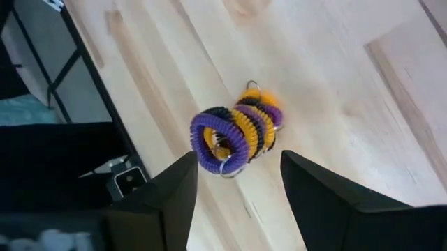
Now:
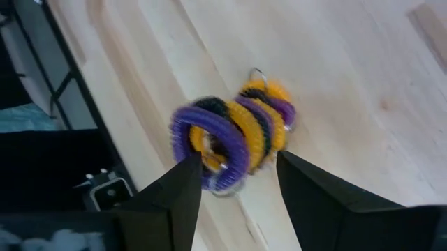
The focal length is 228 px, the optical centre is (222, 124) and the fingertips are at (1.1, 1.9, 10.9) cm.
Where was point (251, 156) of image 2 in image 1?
[249, 150]
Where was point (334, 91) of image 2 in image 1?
[312, 100]
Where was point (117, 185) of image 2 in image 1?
[134, 172]
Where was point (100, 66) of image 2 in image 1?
[117, 70]
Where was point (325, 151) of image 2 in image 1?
[304, 145]
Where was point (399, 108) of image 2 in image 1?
[358, 114]
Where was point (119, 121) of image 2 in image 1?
[134, 116]
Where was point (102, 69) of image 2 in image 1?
[119, 72]
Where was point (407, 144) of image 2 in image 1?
[363, 141]
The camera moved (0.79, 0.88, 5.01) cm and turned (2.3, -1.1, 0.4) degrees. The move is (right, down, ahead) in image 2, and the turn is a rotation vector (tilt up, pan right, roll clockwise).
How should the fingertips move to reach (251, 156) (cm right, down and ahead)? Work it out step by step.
In image 1: (249, 150)
Lens distortion: small
With the camera's turn undone = (249, 150) rotated by (-2.3, 1.1, -0.4) degrees = (254, 159)
Shift in x = 254 - 251 = 3 px, too small to triangulate
Depth by eye ~ 12.0 cm
Right of the camera = (x - centre x) * depth / focal length = (251 - 222) * 12.0 / 228 = 1.5 cm
Down from the camera = (y - centre y) * depth / focal length = (156 - 124) * 12.0 / 228 = 1.7 cm
From the fingertips = (right, down, depth) - fingertips = (1.5, 1.7, 12.0) - (1.1, 1.9, 10.9) = (0.4, -0.2, 1.1) cm
Is that point where the fingertips would close? maybe
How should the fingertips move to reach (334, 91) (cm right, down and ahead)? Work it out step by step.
In image 1: (312, 100)
Lens distortion: small
With the camera's turn undone = (312, 100) rotated by (-2.3, 1.1, -0.4) degrees = (317, 108)
Shift in x = 317 - 334 = -17 px
Pixels from centre = 317 - 222 = 95 px
Depth = (focal length * move right - pixels from centre * move ahead) / shift = (228 * 0.79 - 95 * 5.01) / (-17) = (180.12 - 475.95) / (-17) = -295.83 / (-17) = 17.4 cm
Right of the camera = (x - centre x) * depth / focal length = (334 - 222) * 17.4 / 228 = 8.5 cm
Down from the camera = (y - centre y) * depth / focal length = (91 - 124) * 17.4 / 228 = -2.5 cm
From the fingertips = (right, down, depth) - fingertips = (8.5, -2.5, 17.4) - (1.1, 1.9, 10.9) = (7.4, -4.4, 6.5) cm
Is that point where the fingertips would close? no
